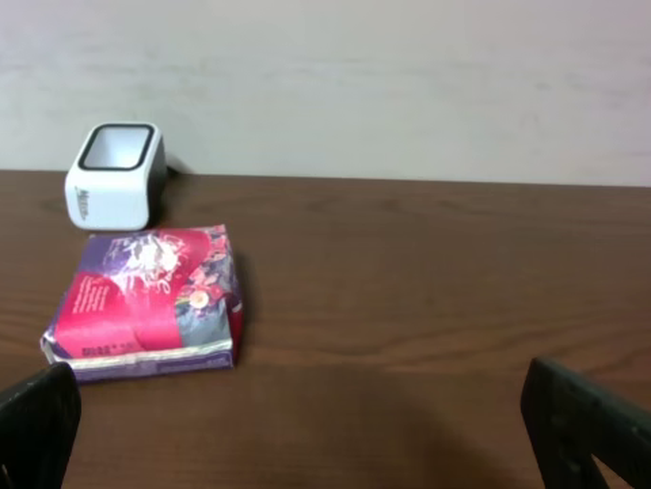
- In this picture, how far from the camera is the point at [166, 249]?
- 319 mm
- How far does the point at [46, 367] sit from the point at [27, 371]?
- 12 mm
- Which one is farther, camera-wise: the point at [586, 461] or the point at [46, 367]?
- The point at [46, 367]
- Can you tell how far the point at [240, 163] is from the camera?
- 595 mm
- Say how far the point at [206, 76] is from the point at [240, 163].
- 119 mm
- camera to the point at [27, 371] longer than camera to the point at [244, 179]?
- No
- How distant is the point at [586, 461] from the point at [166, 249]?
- 290 mm
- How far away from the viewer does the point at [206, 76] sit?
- 533 mm
